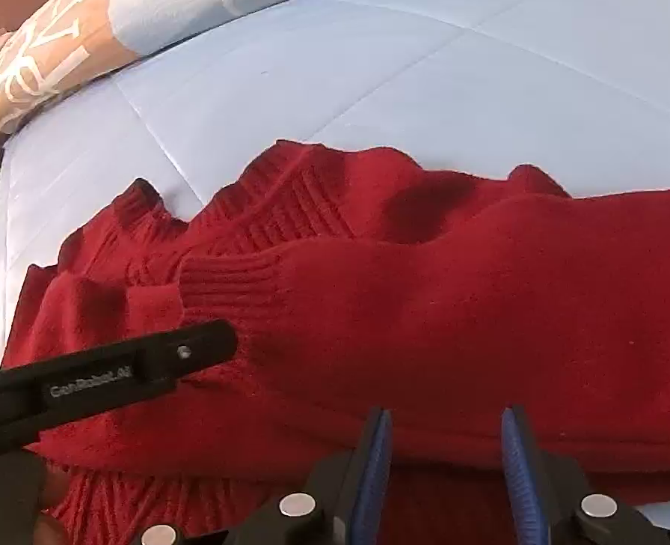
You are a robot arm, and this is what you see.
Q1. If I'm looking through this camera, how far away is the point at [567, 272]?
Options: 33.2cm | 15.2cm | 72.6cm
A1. 15.2cm

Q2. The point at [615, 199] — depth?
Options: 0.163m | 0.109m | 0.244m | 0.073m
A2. 0.163m

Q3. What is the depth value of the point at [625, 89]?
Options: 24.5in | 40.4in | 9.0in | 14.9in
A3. 9.0in

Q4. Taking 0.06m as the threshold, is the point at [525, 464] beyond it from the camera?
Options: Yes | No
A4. Yes

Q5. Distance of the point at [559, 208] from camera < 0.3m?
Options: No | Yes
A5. Yes

